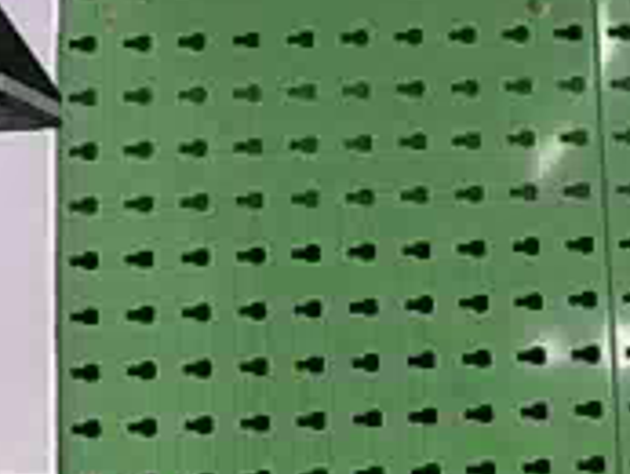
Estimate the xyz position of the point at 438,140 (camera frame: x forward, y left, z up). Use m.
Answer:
(0.724, -0.115, 0.088)

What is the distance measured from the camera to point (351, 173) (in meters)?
0.724

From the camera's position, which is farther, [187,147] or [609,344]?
[187,147]

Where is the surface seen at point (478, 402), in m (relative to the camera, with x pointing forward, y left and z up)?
(0.684, -0.147, -0.148)

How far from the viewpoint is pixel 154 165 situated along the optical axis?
0.734 m

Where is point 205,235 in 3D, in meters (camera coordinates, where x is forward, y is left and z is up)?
(0.722, 0.096, 0.000)

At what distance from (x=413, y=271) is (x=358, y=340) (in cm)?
7.9

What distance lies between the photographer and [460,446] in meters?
0.679

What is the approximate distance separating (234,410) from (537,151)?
0.361 metres

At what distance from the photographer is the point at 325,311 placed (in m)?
0.705

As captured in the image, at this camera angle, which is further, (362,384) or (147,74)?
(147,74)

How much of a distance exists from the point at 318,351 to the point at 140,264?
18.1cm

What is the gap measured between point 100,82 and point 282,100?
0.166m

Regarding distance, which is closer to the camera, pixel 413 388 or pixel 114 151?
pixel 413 388

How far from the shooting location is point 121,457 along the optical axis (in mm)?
695

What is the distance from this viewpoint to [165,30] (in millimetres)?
754

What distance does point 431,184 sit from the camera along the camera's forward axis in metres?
0.718

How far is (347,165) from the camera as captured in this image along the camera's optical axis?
0.725 m

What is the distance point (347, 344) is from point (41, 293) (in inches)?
10.74

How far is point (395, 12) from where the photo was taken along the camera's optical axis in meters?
0.747

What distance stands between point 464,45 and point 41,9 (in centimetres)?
38.5
